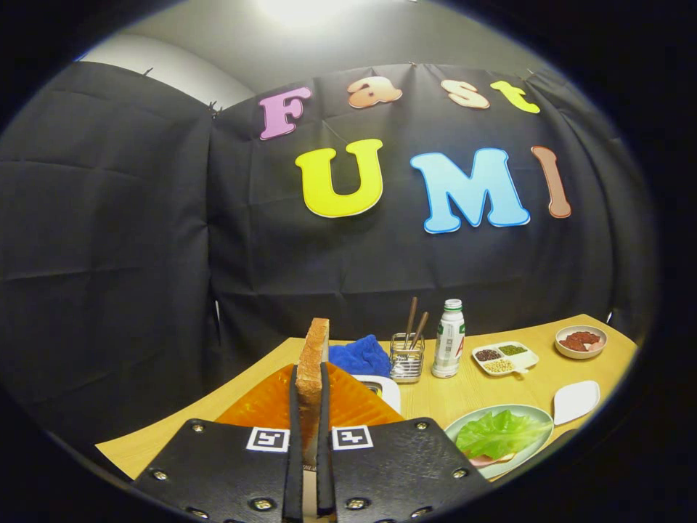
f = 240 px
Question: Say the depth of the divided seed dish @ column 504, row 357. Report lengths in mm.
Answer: 449 mm

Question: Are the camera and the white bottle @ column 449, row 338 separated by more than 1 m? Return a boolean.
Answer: False

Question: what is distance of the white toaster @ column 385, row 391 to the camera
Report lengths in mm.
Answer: 211 mm

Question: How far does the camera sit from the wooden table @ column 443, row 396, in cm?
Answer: 38 cm

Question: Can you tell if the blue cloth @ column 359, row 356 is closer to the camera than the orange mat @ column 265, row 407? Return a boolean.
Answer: False

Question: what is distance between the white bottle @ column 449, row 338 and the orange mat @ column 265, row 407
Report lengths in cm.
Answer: 44 cm

